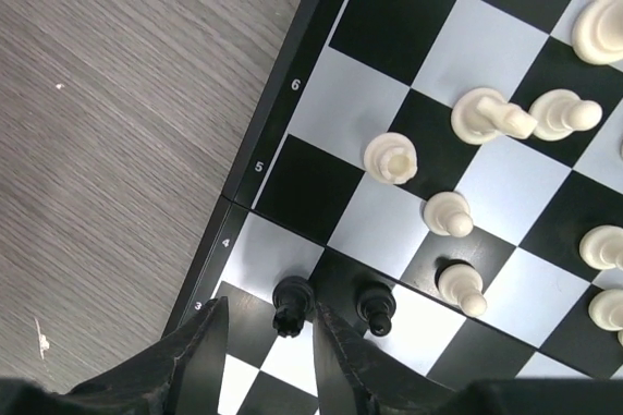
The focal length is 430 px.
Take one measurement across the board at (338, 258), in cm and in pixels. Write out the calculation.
Actual size ≈ 14.6 cm
Opposite edges: (195, 258), (578, 258)
Size in pixels = 578 - 195 = 383 px
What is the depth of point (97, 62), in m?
0.17
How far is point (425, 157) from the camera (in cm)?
15.1
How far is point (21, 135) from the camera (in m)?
0.18
